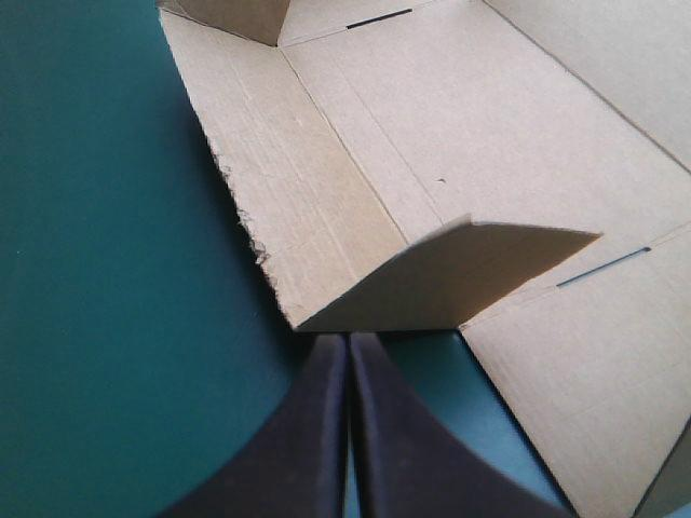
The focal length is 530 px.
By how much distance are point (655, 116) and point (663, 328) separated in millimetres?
161

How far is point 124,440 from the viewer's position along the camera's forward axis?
24.9cm

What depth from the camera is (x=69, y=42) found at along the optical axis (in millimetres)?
454

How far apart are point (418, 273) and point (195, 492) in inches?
5.53

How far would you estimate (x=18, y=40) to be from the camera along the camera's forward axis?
0.461 meters

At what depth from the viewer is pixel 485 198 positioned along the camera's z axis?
1.060 ft

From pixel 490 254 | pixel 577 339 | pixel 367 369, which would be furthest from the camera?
pixel 577 339

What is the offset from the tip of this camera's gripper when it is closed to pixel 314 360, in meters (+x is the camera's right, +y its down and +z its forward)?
(-0.007, -0.007, -0.019)

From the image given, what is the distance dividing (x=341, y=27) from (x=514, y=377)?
31.3 centimetres

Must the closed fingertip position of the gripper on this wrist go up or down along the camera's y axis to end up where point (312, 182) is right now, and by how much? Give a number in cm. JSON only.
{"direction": "up", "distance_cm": 6.0}

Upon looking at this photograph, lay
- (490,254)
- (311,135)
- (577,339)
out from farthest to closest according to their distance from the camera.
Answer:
(311,135) → (577,339) → (490,254)

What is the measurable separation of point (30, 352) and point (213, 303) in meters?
0.094

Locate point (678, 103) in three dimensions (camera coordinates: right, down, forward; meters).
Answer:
(0.226, -0.087, 0.362)

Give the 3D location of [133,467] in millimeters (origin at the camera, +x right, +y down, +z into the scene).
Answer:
(-93, 105, 241)

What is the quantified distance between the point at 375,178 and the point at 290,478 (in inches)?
11.07

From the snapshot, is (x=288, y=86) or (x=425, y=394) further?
(x=288, y=86)

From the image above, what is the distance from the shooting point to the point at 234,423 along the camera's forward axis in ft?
0.821

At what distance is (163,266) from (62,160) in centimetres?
12.5

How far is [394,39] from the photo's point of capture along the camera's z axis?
1.400 feet

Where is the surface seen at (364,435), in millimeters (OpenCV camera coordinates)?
(3, 30, 79)

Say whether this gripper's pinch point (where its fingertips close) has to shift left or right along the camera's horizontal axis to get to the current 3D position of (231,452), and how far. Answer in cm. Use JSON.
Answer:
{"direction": "left", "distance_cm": 5.1}

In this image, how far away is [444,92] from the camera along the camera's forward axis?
1.259ft

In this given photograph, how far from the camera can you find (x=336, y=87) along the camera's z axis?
1.296 ft

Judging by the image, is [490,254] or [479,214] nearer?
[490,254]

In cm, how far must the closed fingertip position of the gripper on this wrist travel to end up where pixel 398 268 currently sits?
7.2

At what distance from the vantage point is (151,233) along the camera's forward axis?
1.055 feet

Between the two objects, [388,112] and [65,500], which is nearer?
[65,500]
